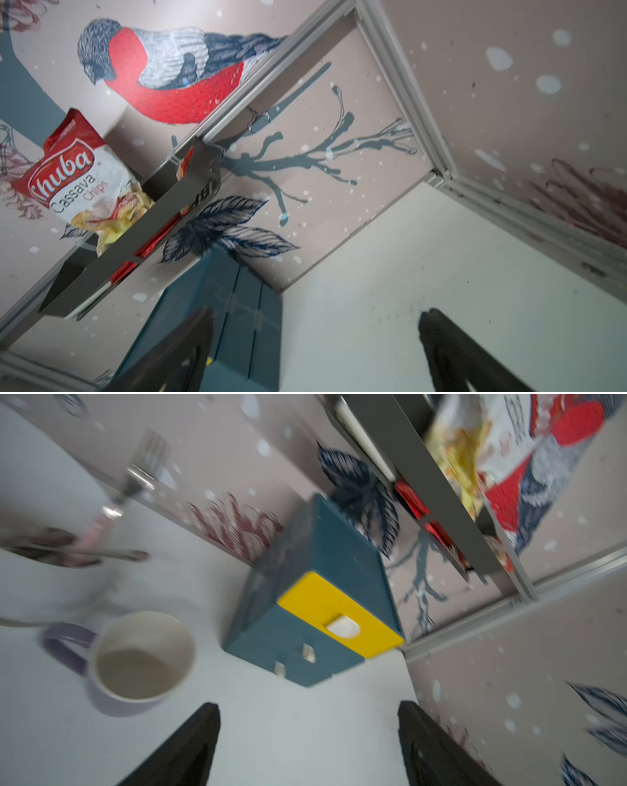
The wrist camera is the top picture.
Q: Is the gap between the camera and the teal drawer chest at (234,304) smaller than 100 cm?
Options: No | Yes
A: Yes
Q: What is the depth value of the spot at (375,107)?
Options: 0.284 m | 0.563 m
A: 0.563 m
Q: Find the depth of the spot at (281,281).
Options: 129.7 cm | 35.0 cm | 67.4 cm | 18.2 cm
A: 67.4 cm
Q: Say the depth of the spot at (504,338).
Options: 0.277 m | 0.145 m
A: 0.277 m
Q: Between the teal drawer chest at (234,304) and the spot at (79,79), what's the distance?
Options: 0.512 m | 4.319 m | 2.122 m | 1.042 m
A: 0.512 m
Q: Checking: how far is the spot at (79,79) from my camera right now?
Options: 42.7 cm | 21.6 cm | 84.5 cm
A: 42.7 cm
